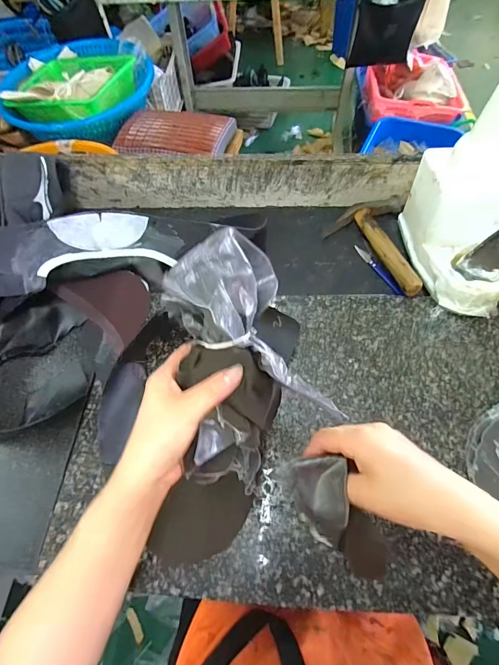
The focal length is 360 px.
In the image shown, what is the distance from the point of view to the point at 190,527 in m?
0.368

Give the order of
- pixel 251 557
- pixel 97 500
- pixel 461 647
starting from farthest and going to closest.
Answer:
pixel 461 647
pixel 251 557
pixel 97 500

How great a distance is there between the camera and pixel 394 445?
28.8cm

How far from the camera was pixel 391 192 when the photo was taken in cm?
57.7

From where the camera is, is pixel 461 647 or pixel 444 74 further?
pixel 444 74

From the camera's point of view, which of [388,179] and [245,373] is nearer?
[245,373]

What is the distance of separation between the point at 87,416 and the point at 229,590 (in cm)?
24.5

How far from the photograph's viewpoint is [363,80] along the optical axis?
5.122ft

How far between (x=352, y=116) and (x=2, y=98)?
1.373 metres

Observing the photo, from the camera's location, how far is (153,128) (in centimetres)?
103.3

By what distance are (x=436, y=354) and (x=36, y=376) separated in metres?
0.511

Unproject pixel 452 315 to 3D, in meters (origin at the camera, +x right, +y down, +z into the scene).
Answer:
(0.269, -0.023, 0.476)

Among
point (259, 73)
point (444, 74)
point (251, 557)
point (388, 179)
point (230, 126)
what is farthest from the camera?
point (259, 73)

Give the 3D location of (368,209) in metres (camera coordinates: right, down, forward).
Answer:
(0.190, -0.197, 0.568)

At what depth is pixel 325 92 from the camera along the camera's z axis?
66.22 inches

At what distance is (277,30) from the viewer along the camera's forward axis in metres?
1.986

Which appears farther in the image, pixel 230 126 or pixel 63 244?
pixel 230 126

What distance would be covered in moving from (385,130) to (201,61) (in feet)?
3.426

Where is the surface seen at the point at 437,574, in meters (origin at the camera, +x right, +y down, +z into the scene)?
(0.175, 0.224, 0.340)

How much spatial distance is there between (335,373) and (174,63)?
162.7cm

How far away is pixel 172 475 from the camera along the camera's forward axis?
0.300 metres

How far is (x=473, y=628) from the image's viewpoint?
2.827ft

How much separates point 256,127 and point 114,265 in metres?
1.614
